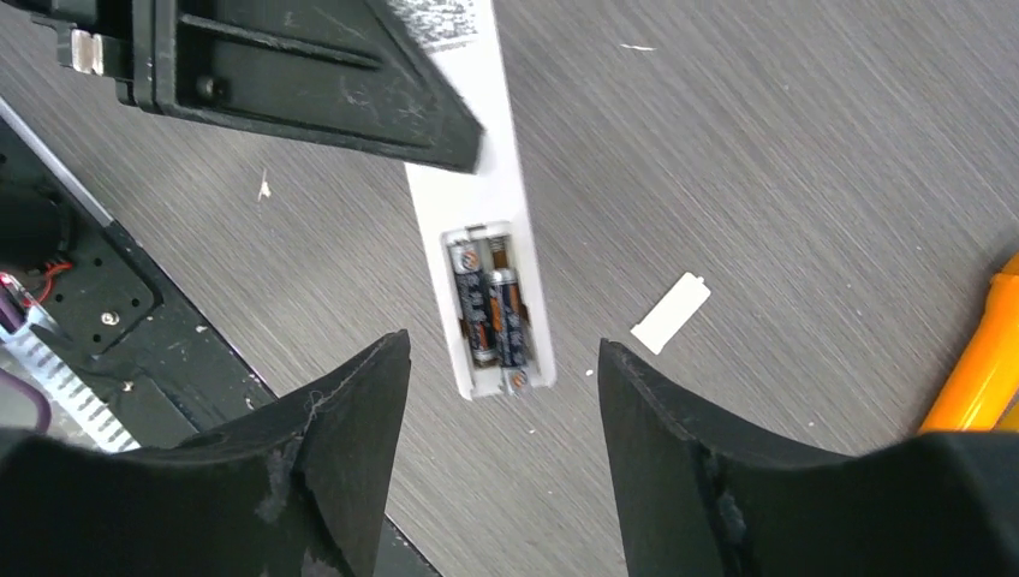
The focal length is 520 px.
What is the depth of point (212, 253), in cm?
38.9
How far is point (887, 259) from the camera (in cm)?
38.3
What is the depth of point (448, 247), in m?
0.168
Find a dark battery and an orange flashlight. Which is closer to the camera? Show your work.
Dark battery: at (469, 273), depth ≈ 17.1 cm
Orange flashlight: at (982, 385), depth ≈ 35.7 cm
Depths: 17.1 < 35.7
Answer: dark battery
